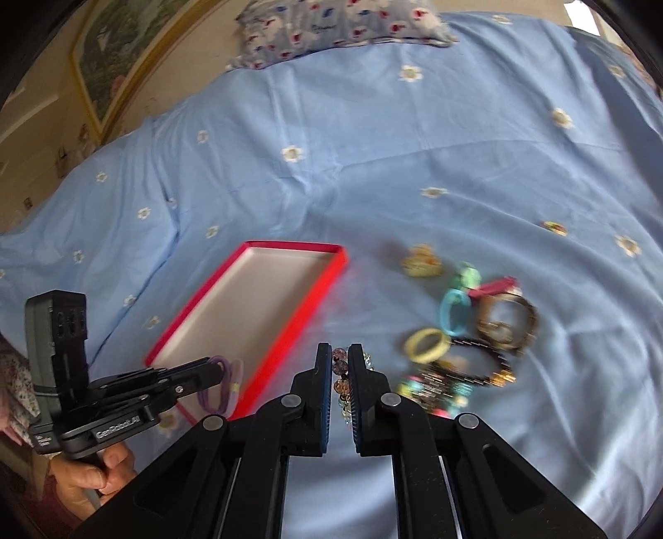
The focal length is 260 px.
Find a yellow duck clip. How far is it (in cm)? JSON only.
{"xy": [421, 261], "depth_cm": 26.8}
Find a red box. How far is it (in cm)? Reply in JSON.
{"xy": [289, 246], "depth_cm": 39.5}
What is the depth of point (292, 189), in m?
0.547
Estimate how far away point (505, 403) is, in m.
0.147
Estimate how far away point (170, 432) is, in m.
0.228
